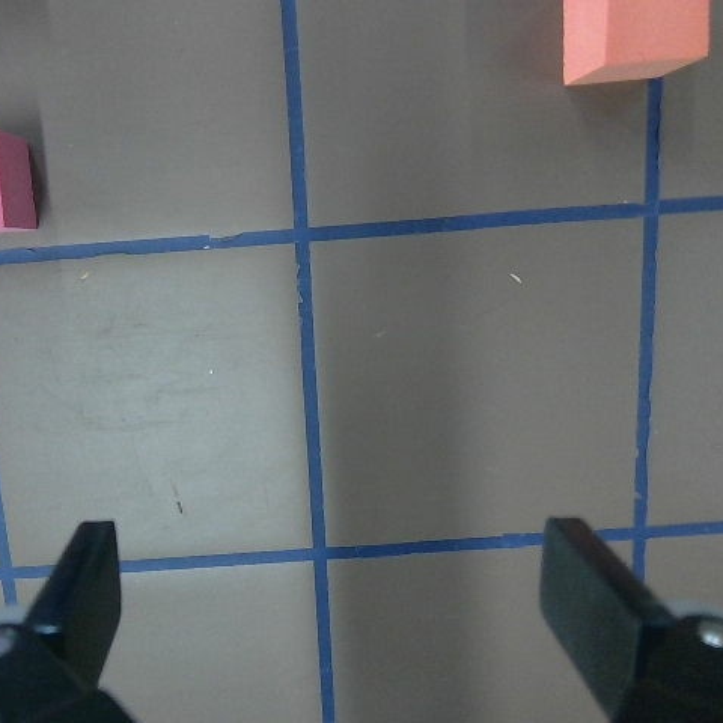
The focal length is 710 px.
Where's the orange block relative to you, gripper frame, all three ways? (in inches)

right by 6.8, then up by 6.6, then forward by 11.1

